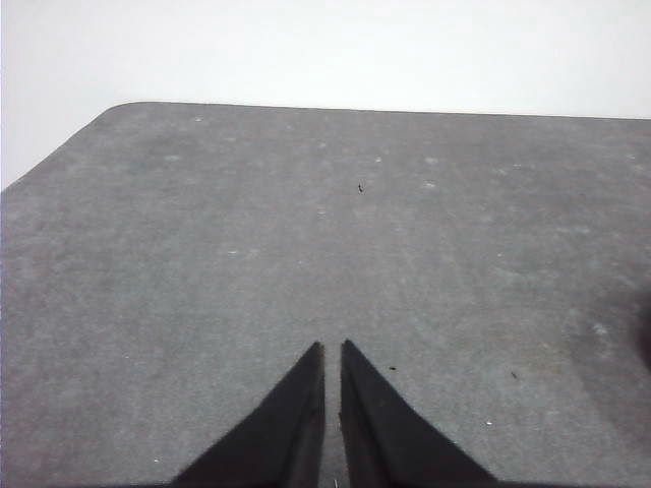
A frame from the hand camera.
the spot at pixel <400, 287> depth (from camera): 34.6 cm
the spot at pixel <160, 87> z-depth: 67.9 cm
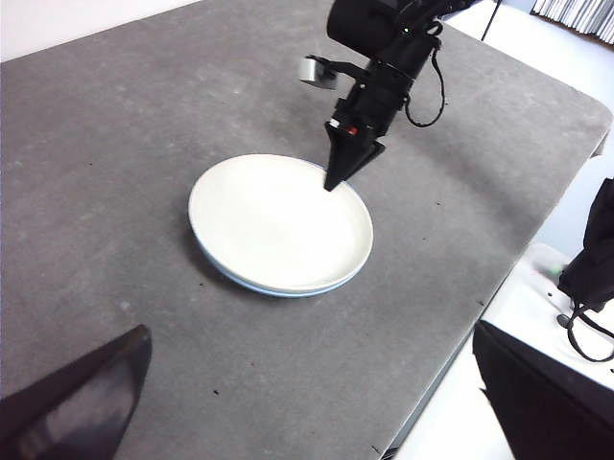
the spot at pixel <440, 269> depth (from camera): 55.1 cm
the spot at pixel <36, 318> z-depth: 43.6 cm
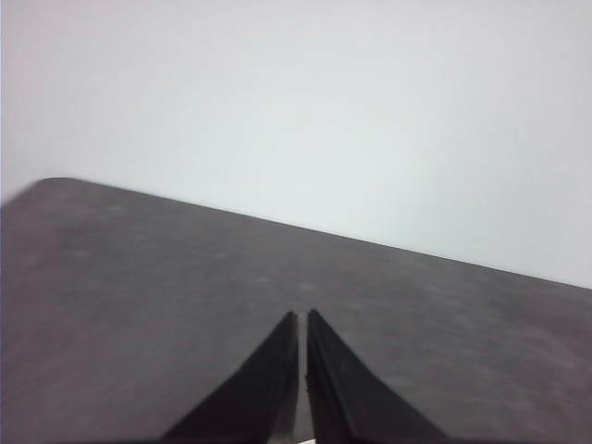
the spot at pixel <170, 388> depth (from camera): 39.7 cm
the spot at pixel <298, 104> z-depth: 68.2 cm
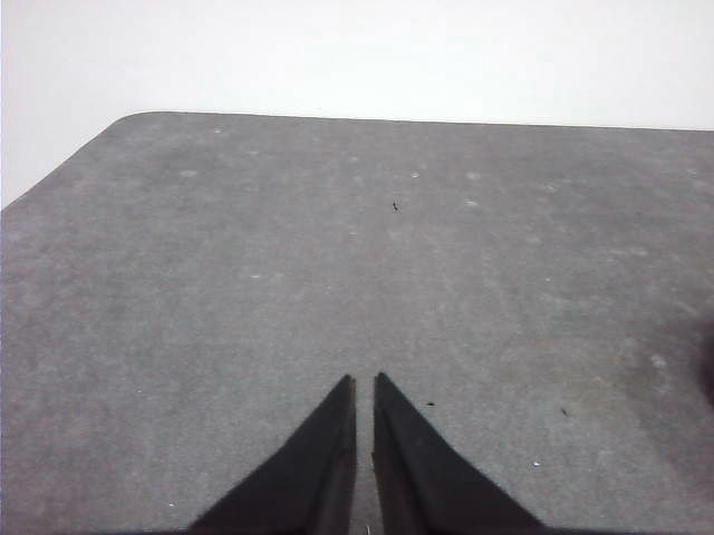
the spot at pixel <205, 76> depth (from camera): 66.6 cm
the spot at pixel <55, 485> z-depth: 22.8 cm
